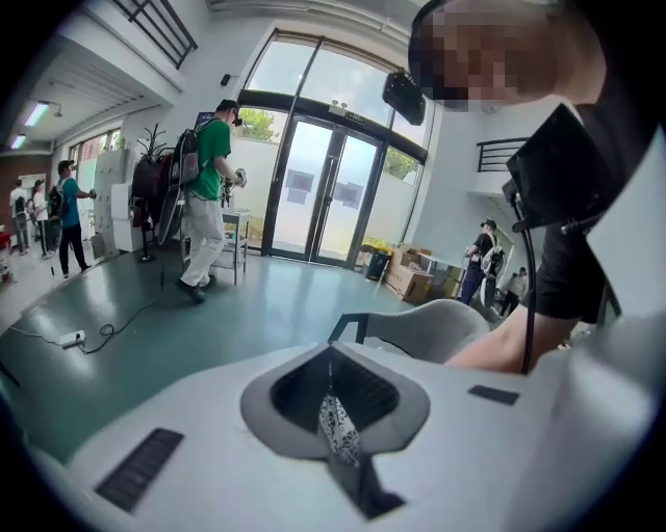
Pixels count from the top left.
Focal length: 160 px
Prompt: Which of the spot at <367, 260> and the spot at <308, 333> is at the greater distance from the camera?
Response: spot at <367, 260>

Prompt: Identify whichever of the spot at <346, 261> and the spot at <200, 286> lies farther from the camera.
Response: spot at <346, 261>

Prompt: Report the depth value at the spot at <358, 291>. In feet, please.
Response: 7.1

Prompt: From this vantage point, how far off is the spot at <445, 174>? In feet, please.
Response: 7.7

